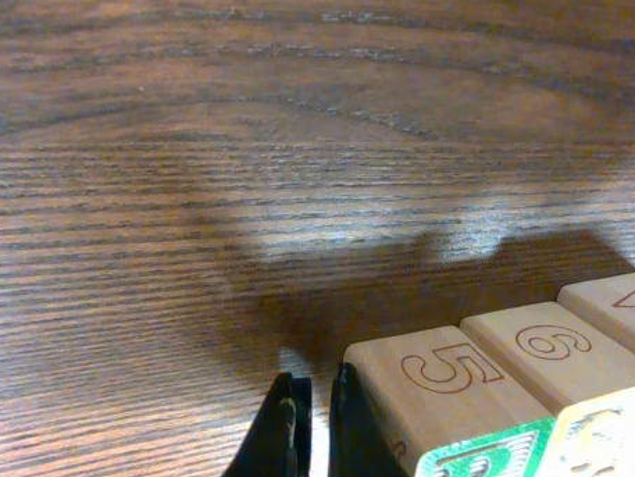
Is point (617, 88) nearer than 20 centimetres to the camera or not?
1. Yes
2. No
1
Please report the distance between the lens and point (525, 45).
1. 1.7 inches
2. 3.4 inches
2
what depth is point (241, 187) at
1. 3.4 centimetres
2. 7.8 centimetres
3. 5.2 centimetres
2
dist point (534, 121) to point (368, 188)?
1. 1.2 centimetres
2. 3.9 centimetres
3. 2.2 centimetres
2
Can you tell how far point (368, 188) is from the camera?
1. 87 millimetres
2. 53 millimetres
1
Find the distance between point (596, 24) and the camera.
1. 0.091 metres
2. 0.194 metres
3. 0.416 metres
1
